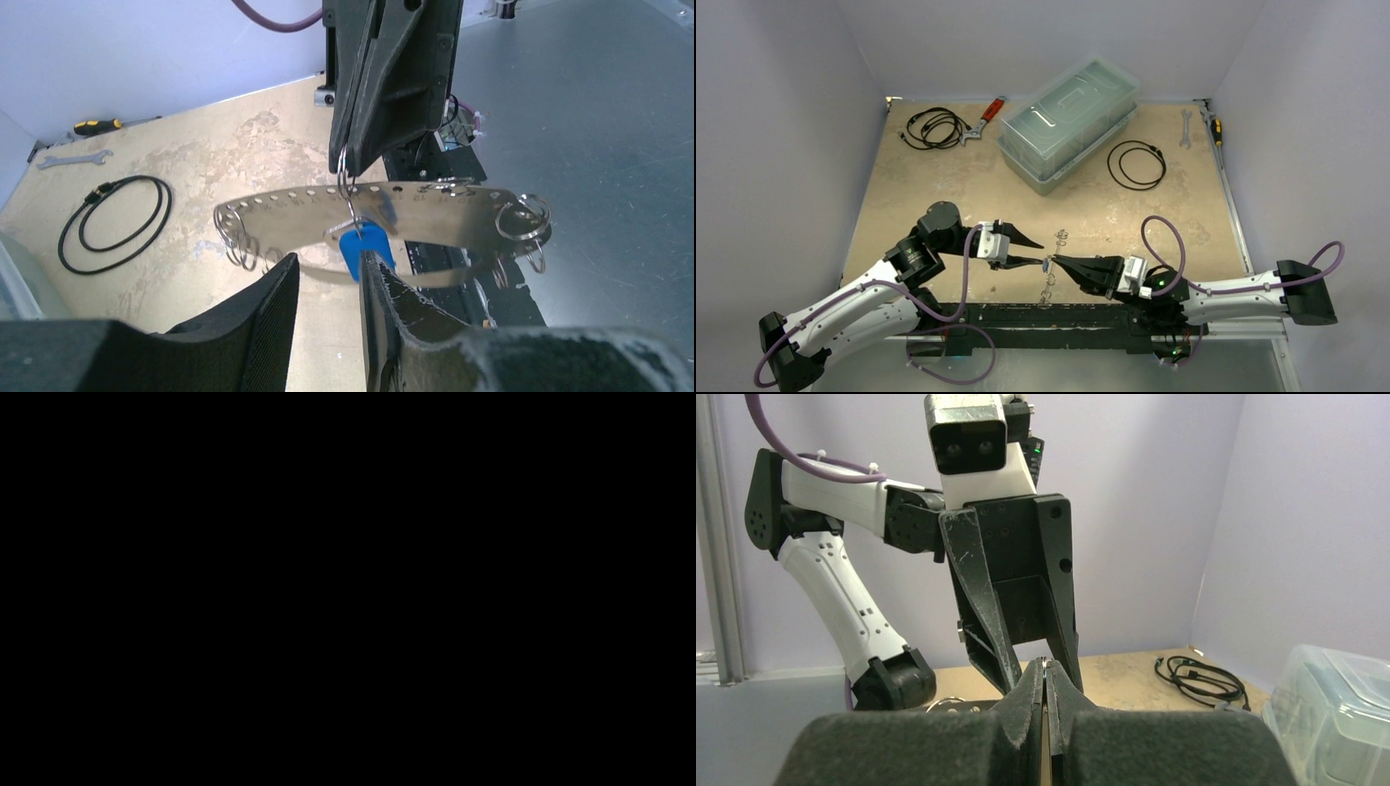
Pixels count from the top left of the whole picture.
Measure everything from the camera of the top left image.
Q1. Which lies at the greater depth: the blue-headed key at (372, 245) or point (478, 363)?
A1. the blue-headed key at (372, 245)

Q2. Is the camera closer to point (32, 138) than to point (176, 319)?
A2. no

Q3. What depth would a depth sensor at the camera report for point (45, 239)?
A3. about 57.2 cm

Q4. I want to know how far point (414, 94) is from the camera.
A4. about 18.0 cm

